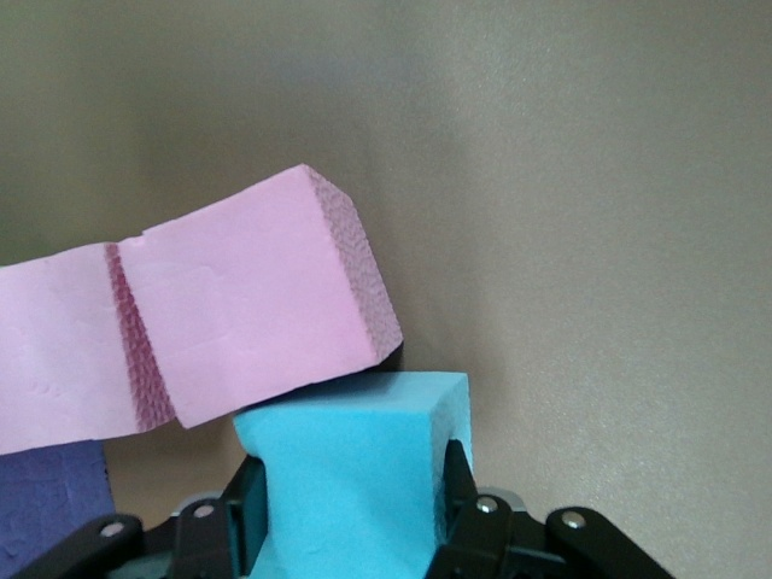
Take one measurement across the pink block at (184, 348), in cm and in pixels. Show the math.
Real span ≈ 5.6 cm
Endpoints: (145, 232), (209, 419)
Span in the image = √((209 - 145)² + (419 - 232)²) = 198 px
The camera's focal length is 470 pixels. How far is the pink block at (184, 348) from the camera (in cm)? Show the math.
Distance = focal length · real span / span in the image = 470 · 5.6 / 198 = 13.3 cm
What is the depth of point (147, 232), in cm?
13.2
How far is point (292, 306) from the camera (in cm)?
12.9
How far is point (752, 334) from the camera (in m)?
0.165
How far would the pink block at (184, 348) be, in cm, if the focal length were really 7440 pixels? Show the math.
Distance = focal length · real span / span in the image = 7440 · 5.6 / 198 = 210.4 cm
